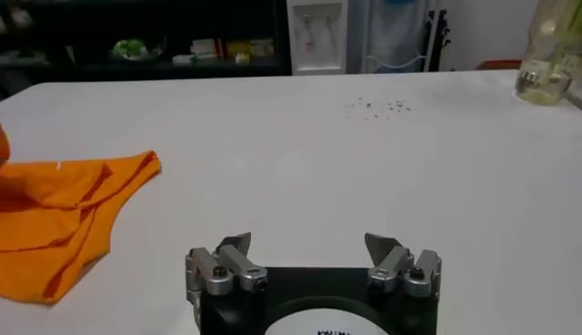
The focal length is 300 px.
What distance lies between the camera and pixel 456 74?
632mm

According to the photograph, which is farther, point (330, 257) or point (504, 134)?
point (504, 134)

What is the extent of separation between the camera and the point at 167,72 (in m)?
1.905

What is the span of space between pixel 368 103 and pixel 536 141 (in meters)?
0.261

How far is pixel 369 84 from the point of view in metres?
0.630

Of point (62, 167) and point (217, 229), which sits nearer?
point (217, 229)

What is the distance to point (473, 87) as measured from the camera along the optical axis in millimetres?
576

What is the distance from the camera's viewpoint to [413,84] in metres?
0.613

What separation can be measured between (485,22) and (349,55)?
76.8 cm

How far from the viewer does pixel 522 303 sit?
0.833ft

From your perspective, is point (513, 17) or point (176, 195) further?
point (513, 17)

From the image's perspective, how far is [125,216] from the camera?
0.376 meters

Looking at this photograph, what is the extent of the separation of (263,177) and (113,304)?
218 millimetres

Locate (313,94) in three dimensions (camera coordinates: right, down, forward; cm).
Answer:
(3.9, -15.5, 61.2)

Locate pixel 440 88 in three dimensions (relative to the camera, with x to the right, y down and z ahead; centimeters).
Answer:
(28.5, -16.0, 58.4)

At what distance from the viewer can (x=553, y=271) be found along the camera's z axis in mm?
273

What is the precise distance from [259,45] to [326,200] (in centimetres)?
167.7
